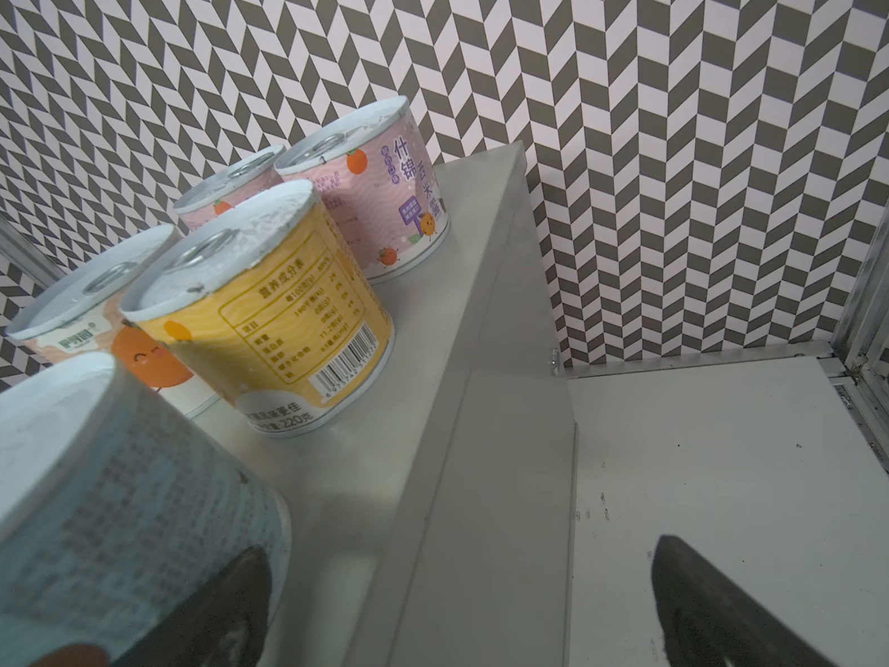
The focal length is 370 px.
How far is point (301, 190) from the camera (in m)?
0.136
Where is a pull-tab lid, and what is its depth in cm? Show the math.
Pixel: (318, 155)
Opposite edges: (276, 170), (408, 102)
Size in pixels = sqrt((408 - 276)^2 + (170 - 102)^2) = 148 px
True size: about 7.3 cm
Depth = focal length * true size / size in pixels = 370 * 7.3 / 148 = 18.2 cm
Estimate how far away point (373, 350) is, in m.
0.147
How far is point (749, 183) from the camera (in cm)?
37.5
